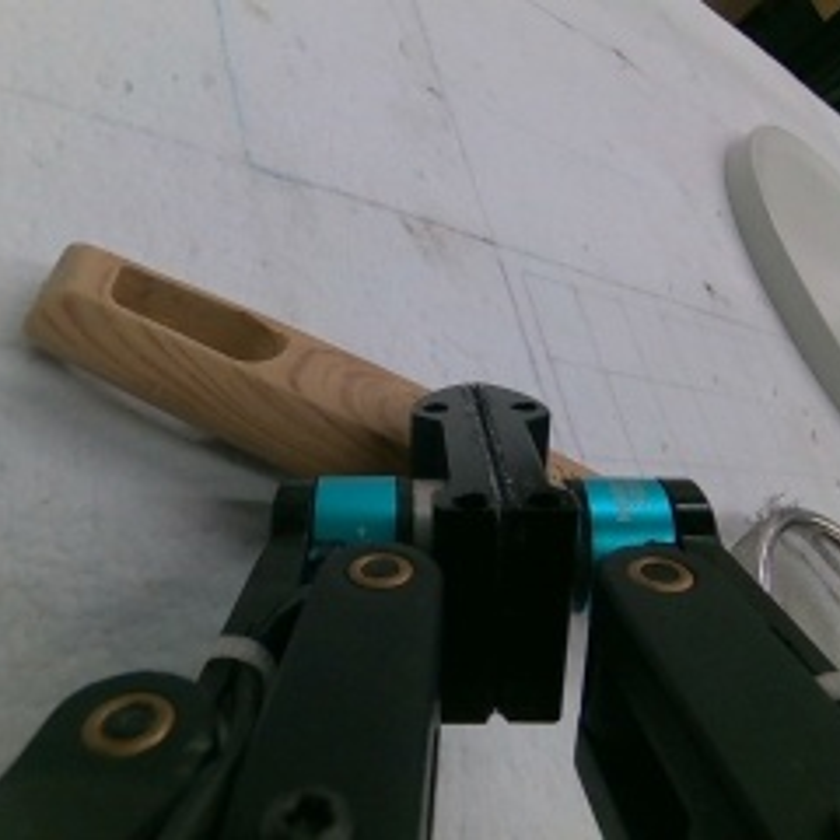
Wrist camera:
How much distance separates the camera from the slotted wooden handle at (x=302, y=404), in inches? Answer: 4 inches
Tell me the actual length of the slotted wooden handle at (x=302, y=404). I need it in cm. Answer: 5 centimetres
